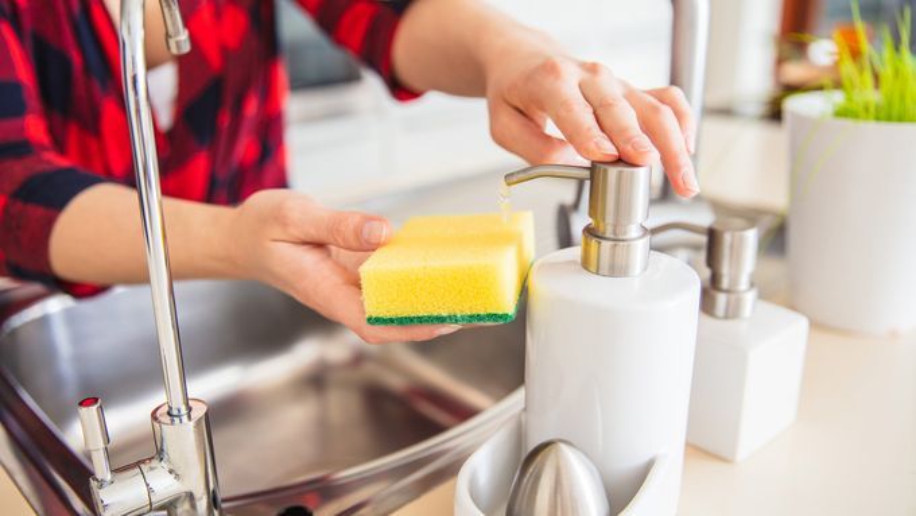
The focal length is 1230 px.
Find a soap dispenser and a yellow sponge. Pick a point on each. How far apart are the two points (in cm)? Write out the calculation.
Soap dispenser: pixel (742, 350), depth ≈ 73.8 cm
Yellow sponge: pixel (450, 270), depth ≈ 64.5 cm
Offset across the image ≈ 18.2 cm
Depth offset = 73.8 - 64.5 = 9.3 cm
Distance = √(offset across the image² + depth offset²) = √(18.2² + 9.3²) = 20.4 cm
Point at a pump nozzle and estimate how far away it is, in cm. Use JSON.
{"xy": [608, 213], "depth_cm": 64.1}
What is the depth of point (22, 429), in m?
0.788
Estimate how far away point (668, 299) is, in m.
0.631
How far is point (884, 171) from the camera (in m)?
0.843
